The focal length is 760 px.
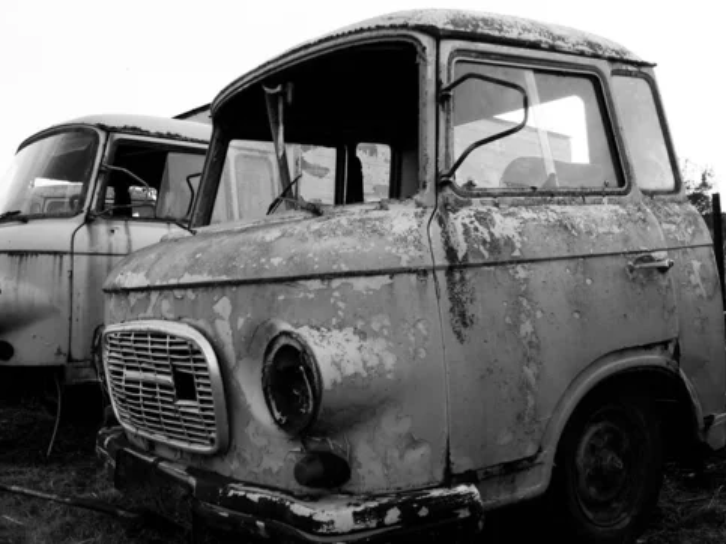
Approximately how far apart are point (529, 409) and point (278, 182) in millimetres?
1392

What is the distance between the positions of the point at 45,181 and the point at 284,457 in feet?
12.6

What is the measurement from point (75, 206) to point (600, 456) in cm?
380

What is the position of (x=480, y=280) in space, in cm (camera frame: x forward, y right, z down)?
(254, 39, 3)

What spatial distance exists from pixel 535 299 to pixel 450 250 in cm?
39

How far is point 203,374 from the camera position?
2549 millimetres

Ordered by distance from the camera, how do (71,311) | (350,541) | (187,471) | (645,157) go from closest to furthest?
(350,541), (187,471), (645,157), (71,311)

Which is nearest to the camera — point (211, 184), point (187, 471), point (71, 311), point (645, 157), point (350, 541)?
point (350, 541)

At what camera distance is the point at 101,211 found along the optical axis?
16.8ft

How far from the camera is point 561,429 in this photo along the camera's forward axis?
2650mm

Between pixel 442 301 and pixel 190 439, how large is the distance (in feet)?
3.39

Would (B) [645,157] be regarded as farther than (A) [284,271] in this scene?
Yes

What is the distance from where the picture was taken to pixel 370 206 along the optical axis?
2694 mm

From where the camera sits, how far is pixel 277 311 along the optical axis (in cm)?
240

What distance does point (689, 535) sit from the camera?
131 inches

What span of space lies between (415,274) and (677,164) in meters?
1.67

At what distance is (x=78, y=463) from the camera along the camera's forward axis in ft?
16.0

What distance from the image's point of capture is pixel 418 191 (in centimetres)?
262

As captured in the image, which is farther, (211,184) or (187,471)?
(211,184)

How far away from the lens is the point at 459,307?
247 centimetres

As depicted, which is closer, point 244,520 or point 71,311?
point 244,520

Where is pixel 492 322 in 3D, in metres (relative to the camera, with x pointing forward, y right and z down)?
(2.54, 0.43, 0.17)

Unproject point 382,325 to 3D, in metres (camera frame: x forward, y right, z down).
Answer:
(2.33, 0.06, 0.16)
